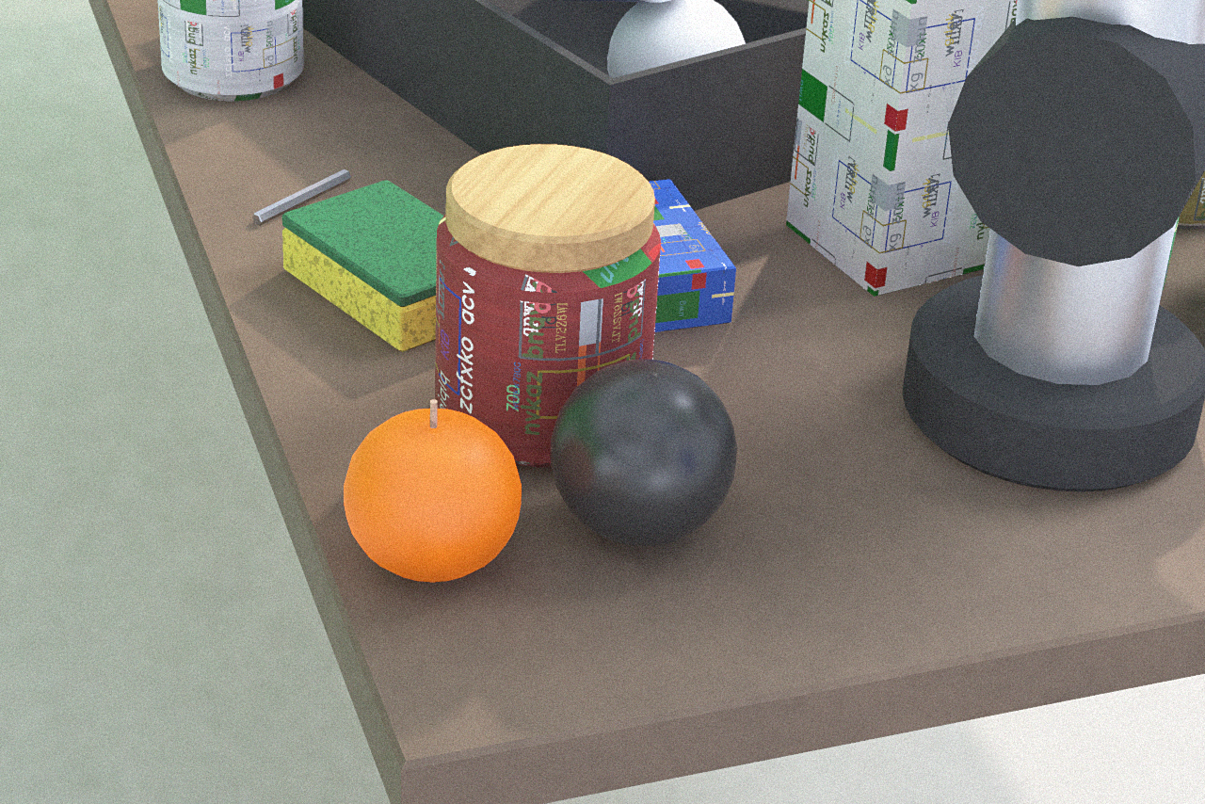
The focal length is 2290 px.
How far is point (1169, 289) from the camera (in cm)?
100.6
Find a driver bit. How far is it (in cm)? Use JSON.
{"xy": [301, 197], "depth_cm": 103.0}
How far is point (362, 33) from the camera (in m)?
1.15
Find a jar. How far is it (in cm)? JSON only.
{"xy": [540, 285], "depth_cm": 81.8}
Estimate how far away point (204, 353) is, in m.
2.21
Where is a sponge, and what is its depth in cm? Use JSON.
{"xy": [370, 259], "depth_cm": 93.7}
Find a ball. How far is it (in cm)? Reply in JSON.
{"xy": [643, 452], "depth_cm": 78.4}
